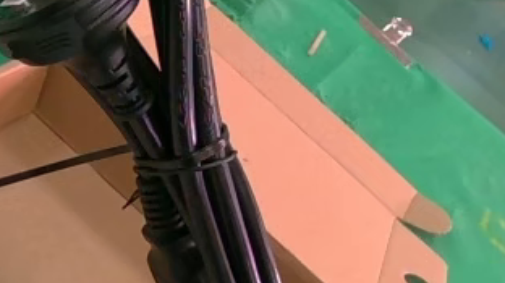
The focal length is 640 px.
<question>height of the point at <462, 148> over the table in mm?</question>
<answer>0 mm</answer>
